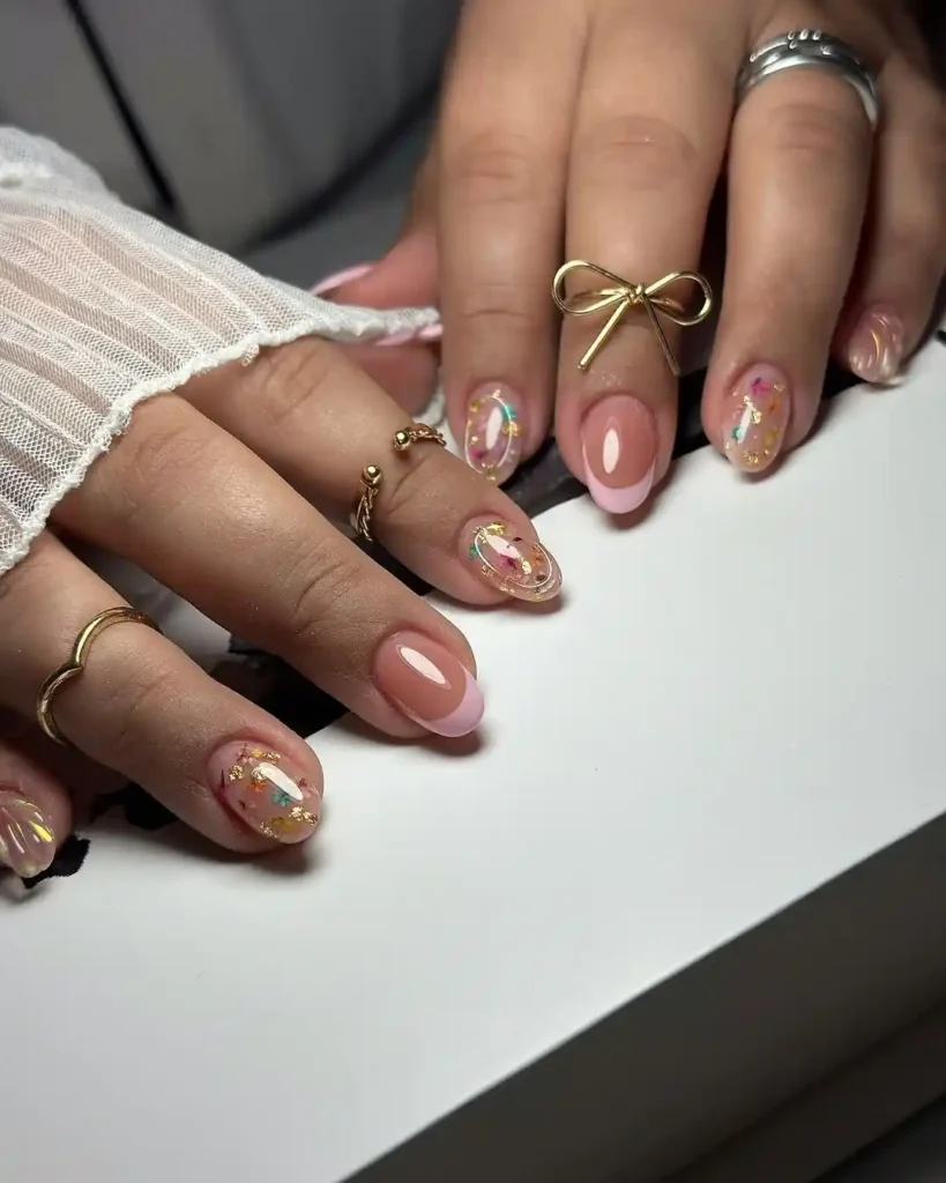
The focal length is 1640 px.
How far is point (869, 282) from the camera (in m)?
0.21
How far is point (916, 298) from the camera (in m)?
0.21
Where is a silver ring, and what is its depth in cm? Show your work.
Pixel: (810, 57)
Edges: (749, 54), (873, 76)
Size in pixels = √((873 − 749)² + (76 − 54)²) = 126 px
Physical size ≈ 1.7 cm
Depth = focal length × physical size ÷ size in pixels = 1640 × 1.7 ÷ 126 = 22.1 cm
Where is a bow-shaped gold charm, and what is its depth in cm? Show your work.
Pixel: (630, 300)
Edges: (552, 297), (709, 311)
Size in pixels = √((709 − 552)² + (311 − 297)²) = 158 px
Physical size ≈ 2.0 cm
Depth = focal length × physical size ÷ size in pixels = 1640 × 2.0 ÷ 158 = 20.8 cm
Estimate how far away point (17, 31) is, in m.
0.26
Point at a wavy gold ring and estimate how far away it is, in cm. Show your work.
Pixel: (80, 662)
Edges: (37, 722), (123, 608)
Size in pixels = √((123 − 37)² + (722 − 608)²) = 143 px
Physical size ≈ 1.7 cm
Depth = focal length × physical size ÷ size in pixels = 1640 × 1.7 ÷ 143 = 19.5 cm
